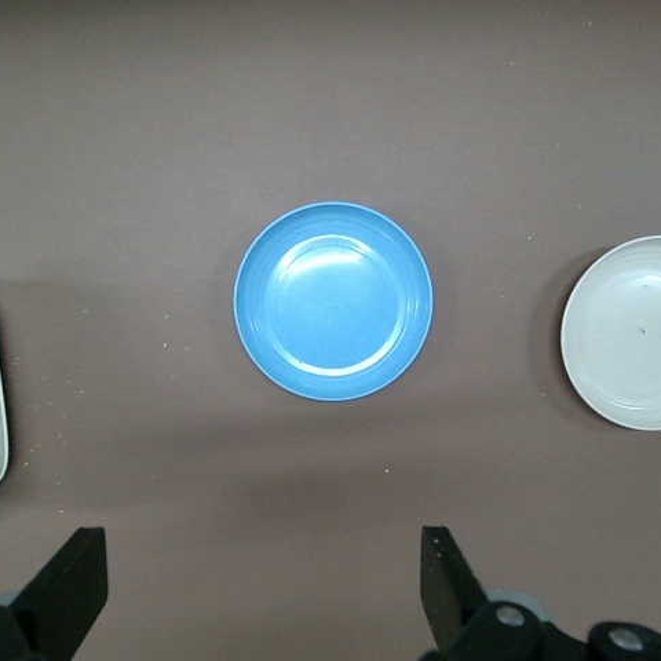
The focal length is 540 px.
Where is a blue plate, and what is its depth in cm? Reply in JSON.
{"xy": [332, 292], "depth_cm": 54.6}
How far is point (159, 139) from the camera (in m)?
0.55
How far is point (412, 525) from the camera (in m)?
0.57
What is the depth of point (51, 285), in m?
0.56
